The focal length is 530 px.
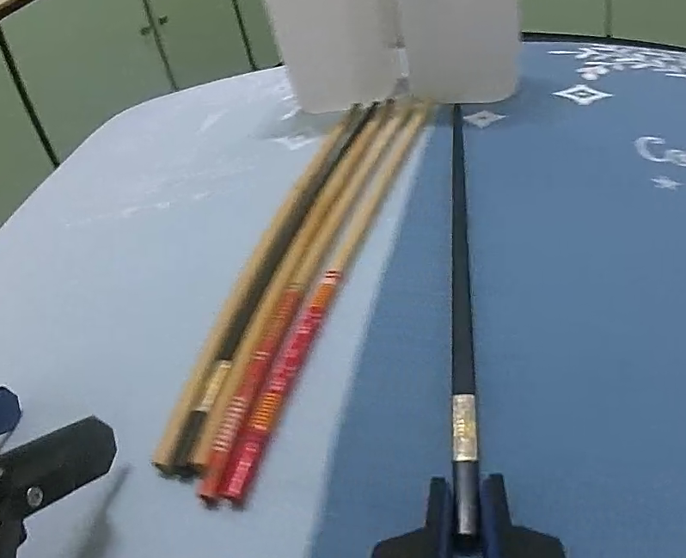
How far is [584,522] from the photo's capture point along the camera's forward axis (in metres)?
0.104

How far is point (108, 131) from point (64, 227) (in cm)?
17.7

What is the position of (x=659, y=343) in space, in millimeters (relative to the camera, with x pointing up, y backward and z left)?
(-17, -136, -94)

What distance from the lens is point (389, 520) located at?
120 millimetres

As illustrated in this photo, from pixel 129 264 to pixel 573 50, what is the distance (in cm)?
32.0

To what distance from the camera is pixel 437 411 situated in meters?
0.141

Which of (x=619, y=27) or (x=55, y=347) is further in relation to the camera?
(x=619, y=27)

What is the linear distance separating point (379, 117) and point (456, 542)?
23.4cm

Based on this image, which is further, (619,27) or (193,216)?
(619,27)

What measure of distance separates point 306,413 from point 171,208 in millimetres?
173

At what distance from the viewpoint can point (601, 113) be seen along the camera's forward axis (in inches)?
9.93

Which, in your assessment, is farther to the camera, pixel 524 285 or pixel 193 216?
pixel 193 216

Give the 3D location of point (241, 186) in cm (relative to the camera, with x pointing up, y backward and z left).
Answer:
(5.0, -27.6, 5.5)

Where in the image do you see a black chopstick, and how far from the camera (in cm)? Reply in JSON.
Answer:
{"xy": [462, 285], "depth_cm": 17.0}

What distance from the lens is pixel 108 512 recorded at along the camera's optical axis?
14.6cm

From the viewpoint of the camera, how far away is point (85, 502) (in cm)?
15.1

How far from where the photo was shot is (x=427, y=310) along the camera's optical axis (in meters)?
0.171

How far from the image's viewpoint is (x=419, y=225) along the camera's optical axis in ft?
0.684
